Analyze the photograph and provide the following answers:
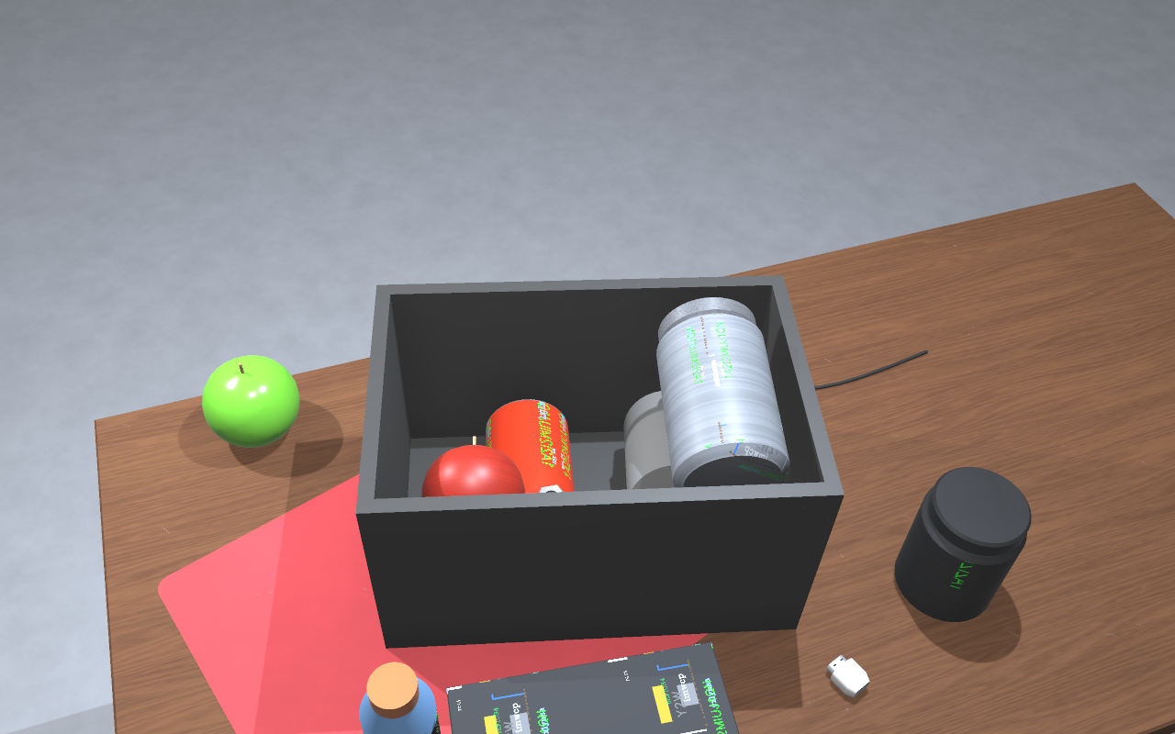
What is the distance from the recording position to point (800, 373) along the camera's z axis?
2.407 feet

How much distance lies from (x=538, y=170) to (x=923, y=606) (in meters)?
1.618

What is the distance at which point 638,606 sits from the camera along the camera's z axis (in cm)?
75.2

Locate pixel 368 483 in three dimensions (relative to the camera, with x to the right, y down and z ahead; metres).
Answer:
(-0.135, 0.072, 0.660)

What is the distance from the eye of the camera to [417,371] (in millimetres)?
835

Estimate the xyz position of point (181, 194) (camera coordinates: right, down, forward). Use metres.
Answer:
(-0.820, -0.348, 2.165)

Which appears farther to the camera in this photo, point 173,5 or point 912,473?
point 173,5

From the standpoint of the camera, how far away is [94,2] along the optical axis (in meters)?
2.652

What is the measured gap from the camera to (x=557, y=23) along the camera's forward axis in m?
2.655

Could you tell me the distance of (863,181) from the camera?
2267mm

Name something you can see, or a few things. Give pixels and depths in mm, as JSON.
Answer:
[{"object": "plug", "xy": [848, 676], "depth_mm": 754}, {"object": "bottle", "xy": [397, 703], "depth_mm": 632}]

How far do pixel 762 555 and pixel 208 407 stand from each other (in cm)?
44.8

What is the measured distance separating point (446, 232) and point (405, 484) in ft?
4.365

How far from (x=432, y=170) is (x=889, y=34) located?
123.1cm

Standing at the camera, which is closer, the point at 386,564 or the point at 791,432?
the point at 386,564

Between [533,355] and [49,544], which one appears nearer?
[533,355]

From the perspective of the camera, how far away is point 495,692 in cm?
65.2

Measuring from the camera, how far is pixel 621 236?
2.123 meters
